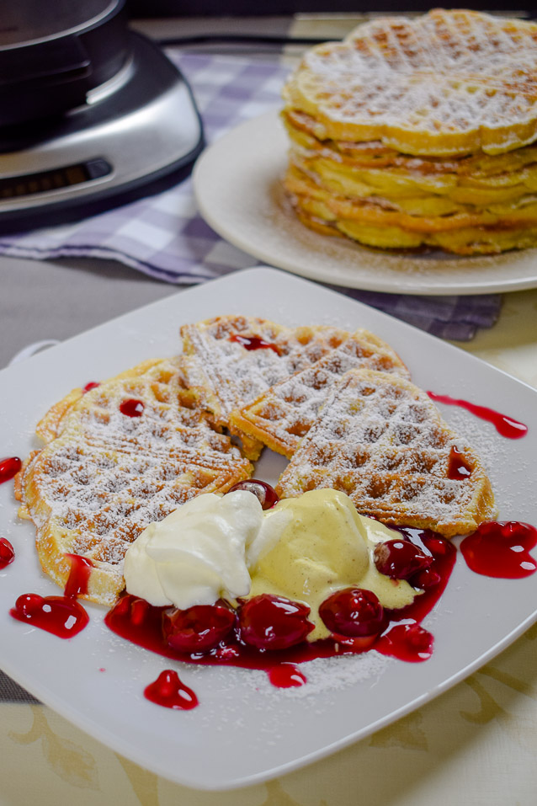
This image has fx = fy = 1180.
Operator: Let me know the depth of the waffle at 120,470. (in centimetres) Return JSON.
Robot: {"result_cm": 38}
